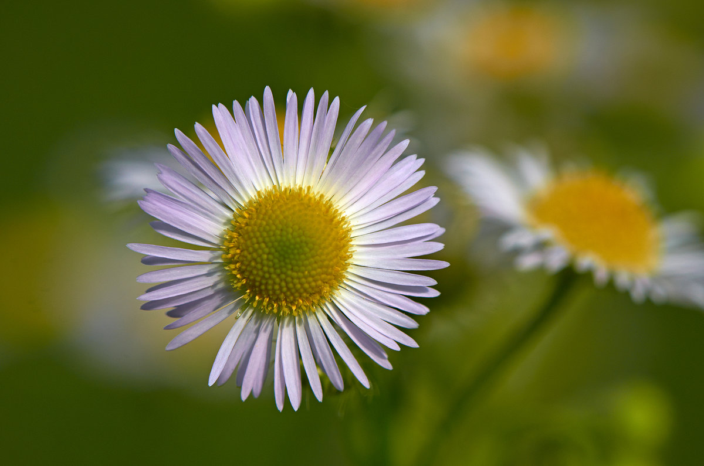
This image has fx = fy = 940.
[request] How wide must the gripper open to fit around the daisy flower at (291, 245)?
1) 2.0 cm
2) 3.4 cm
[reply] 1
[request] Find the depth of the daisy flower at (291, 245).
1) 12.3 cm
2) 6.1 cm
3) 50.6 cm
4) 25.0 cm
[reply] 2
